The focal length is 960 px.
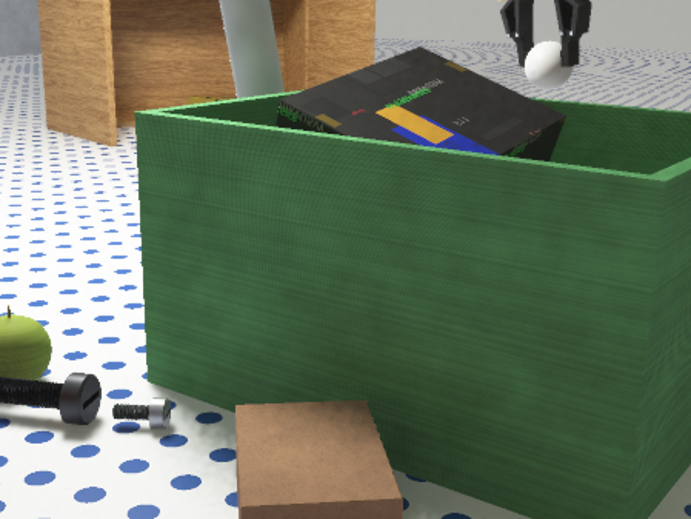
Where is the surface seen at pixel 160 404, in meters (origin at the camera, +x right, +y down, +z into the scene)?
(-0.134, 0.105, 0.692)

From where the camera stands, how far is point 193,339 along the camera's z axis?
739mm

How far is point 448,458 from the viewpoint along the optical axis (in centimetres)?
62.0

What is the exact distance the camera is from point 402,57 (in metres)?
0.828

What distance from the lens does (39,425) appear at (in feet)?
2.303

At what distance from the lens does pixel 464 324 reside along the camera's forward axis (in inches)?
23.26

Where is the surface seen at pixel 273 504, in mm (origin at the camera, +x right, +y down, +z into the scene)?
(-38, 130, 505)

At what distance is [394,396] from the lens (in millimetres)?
635

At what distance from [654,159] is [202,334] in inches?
15.52

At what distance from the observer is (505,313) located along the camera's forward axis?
572mm

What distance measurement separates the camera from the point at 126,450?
0.668 m

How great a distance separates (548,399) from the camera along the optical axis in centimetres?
56.7

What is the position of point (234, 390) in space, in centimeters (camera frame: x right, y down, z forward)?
(-8.4, 9.9, 72.4)
